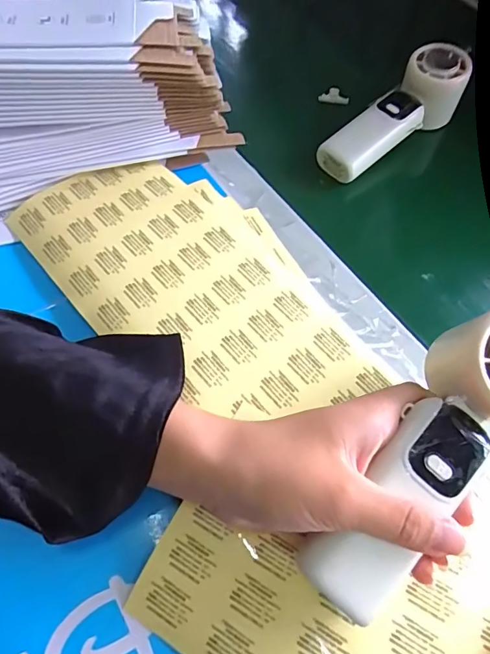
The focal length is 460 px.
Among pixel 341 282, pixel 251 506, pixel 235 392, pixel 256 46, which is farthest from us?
pixel 256 46

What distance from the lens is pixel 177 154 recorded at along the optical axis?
0.382 metres

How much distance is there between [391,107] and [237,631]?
420mm

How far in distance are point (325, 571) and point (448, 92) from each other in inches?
16.60

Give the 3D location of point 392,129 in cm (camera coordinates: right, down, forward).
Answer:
(13.2, -17.7, 41.6)

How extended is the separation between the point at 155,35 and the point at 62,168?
0.391 feet

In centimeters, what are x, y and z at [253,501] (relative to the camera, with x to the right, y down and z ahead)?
(0.4, 7.5, 20.0)

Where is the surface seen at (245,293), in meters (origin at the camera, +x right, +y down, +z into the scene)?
(0.000, -0.022, 0.311)

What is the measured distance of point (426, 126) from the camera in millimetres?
451

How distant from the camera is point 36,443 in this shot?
9.00 inches

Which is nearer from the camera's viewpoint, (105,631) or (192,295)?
(105,631)

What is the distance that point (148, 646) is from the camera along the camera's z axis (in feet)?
0.748

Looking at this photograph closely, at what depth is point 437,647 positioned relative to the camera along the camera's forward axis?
21.6 centimetres

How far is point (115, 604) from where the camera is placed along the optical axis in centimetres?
23.7

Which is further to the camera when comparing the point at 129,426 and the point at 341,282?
the point at 341,282

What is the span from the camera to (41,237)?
341 mm

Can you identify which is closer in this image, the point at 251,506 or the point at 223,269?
the point at 251,506

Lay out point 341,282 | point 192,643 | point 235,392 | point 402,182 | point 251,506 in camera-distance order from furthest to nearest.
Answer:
point 402,182, point 341,282, point 235,392, point 192,643, point 251,506

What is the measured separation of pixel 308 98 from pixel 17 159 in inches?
28.16

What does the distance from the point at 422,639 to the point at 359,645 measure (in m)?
0.030

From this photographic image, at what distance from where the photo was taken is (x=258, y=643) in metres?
0.219

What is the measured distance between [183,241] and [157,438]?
0.541ft

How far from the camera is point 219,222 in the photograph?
1.123 feet
